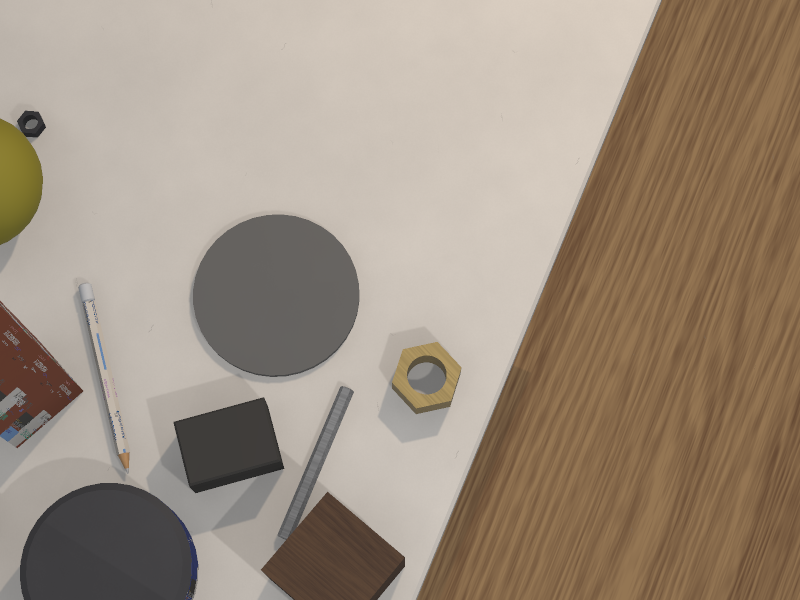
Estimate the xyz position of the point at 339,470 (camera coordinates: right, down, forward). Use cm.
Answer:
(-3.2, 8.9, 83.1)

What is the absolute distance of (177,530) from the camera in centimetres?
79.0

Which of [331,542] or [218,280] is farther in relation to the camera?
[218,280]

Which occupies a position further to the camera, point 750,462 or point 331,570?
point 750,462

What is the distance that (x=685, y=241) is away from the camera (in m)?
1.624

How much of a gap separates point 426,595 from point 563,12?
2.566 feet

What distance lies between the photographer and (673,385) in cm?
158.7

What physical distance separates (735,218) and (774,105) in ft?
0.433

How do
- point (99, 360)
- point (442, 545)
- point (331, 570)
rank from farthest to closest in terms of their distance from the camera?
point (442, 545) > point (99, 360) > point (331, 570)

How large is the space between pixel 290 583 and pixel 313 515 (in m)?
0.034

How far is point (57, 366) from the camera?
0.780 metres

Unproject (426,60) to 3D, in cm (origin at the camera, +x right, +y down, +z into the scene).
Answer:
(1.5, -13.4, 88.9)

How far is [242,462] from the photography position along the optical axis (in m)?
0.804

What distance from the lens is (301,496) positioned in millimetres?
821

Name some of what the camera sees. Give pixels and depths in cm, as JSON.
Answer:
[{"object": "pencil", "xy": [105, 374], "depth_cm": 83.7}, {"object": "nut", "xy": [427, 356], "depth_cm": 83.1}]

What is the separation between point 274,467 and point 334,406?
0.149 ft

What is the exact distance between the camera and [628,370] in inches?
62.62

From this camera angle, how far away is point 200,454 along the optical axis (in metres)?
0.805
